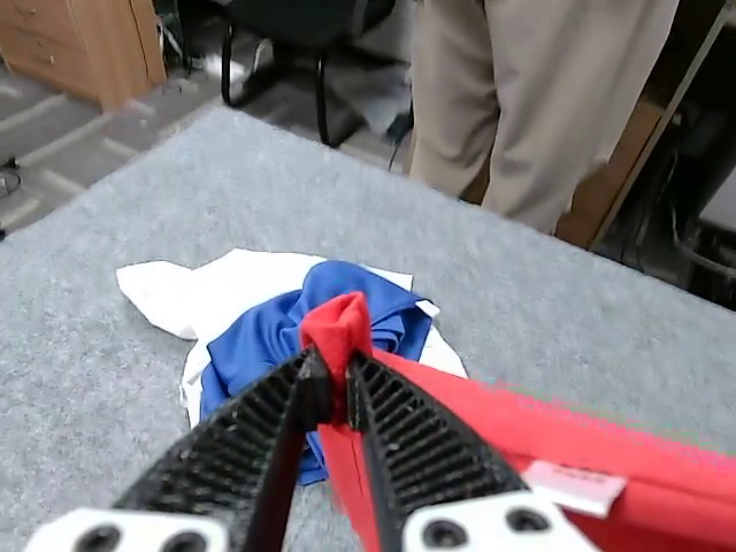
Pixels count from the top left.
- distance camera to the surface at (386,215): 571 mm.
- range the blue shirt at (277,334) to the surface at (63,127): 1671 mm.
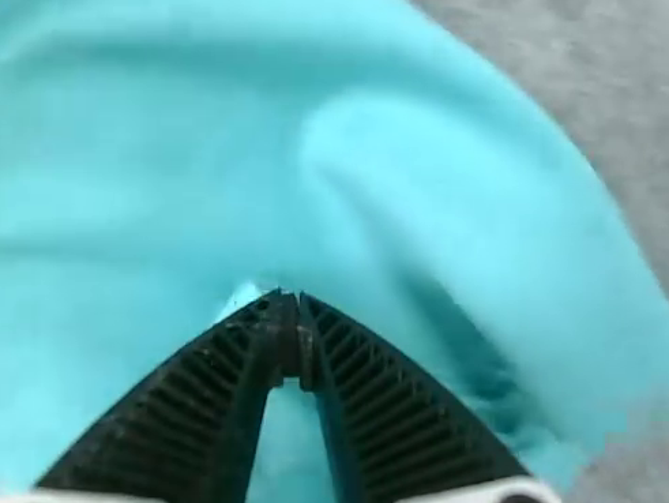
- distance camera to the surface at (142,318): 146 mm.
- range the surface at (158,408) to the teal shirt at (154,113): 72 mm.
